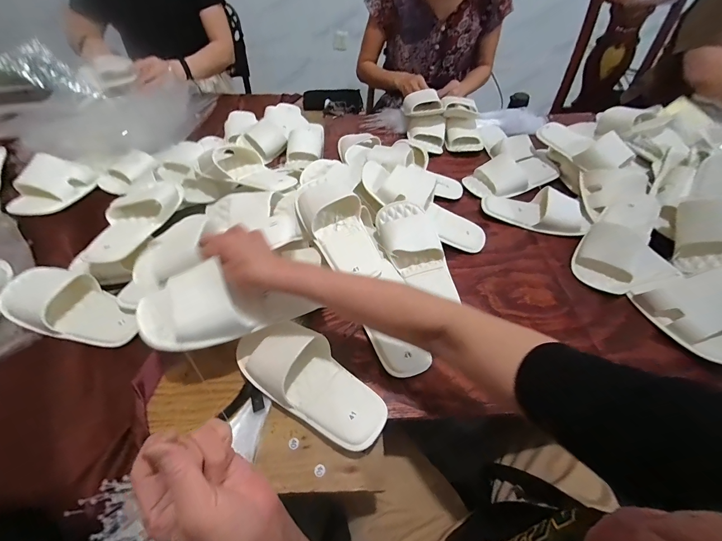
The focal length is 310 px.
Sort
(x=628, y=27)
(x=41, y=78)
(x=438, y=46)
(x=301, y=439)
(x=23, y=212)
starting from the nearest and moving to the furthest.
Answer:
1. (x=301, y=439)
2. (x=23, y=212)
3. (x=41, y=78)
4. (x=438, y=46)
5. (x=628, y=27)

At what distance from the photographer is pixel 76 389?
435 mm

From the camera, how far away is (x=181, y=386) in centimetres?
45.0

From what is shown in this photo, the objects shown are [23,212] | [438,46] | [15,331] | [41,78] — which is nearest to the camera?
[15,331]

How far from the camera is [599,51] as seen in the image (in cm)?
141.9

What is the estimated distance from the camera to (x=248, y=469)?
266mm

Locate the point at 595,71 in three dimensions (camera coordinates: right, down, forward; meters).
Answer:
(1.086, -0.924, 1.455)

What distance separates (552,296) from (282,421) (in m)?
0.481

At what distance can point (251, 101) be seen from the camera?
1.086 meters

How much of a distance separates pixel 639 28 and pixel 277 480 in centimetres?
212.1

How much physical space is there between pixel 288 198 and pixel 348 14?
80.15 inches

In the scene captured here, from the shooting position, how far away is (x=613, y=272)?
0.558m

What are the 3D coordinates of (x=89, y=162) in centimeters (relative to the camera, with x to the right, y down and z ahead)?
(-62.6, -25.0, 73.0)

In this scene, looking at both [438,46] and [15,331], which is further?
[438,46]

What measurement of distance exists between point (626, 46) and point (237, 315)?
1.980 metres

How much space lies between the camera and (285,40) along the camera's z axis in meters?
2.251

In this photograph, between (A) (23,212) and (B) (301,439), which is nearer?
(B) (301,439)

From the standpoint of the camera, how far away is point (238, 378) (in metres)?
0.453

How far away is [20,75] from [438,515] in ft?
4.016

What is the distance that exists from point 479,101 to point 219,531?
152.8 cm

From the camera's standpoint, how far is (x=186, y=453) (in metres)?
0.223

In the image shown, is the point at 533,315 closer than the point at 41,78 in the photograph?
Yes

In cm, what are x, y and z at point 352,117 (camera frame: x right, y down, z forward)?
(-2.5, -48.1, 99.1)
